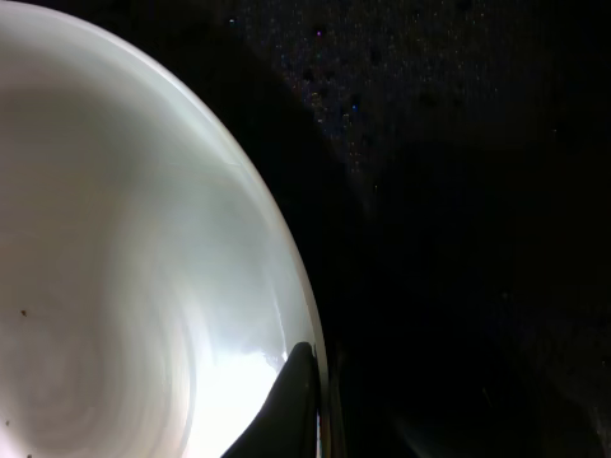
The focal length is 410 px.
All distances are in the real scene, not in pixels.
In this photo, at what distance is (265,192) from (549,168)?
6.5 cm

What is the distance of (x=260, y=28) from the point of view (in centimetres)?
10.0

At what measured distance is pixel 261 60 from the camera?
10.2 centimetres

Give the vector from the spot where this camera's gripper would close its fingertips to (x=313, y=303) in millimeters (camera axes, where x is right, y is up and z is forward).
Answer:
(-1, 17, 4)

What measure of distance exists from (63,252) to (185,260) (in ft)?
0.129

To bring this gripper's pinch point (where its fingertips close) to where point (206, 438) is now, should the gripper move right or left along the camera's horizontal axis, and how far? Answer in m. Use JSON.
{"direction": "left", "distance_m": 0.029}

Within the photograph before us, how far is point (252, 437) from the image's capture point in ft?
0.204

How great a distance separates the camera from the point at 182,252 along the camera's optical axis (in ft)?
0.365

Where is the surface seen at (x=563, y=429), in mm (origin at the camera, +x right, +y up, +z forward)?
(57, -45, 89)

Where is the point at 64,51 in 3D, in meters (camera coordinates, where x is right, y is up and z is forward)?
(-0.064, 0.047, 0.110)

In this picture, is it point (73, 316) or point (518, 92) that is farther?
point (73, 316)

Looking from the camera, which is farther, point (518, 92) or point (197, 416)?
point (197, 416)

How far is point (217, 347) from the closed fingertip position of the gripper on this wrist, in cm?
3.0

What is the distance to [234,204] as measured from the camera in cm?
10.6

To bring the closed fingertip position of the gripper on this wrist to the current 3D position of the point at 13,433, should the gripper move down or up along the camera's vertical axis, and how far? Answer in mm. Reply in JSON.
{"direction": "down", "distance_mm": 27}

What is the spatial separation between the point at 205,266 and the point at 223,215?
1.5 centimetres

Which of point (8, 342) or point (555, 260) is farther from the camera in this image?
point (8, 342)

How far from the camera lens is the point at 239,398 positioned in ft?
0.355

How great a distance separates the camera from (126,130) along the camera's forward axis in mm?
112

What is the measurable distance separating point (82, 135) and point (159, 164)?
0.025m

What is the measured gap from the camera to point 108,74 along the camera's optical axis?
10.9 centimetres

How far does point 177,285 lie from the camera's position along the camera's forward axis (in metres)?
0.112

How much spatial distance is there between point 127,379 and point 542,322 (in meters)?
0.108

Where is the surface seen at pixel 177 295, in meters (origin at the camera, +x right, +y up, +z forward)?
(-0.034, -0.018, 0.112)

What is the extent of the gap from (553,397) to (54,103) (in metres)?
0.146
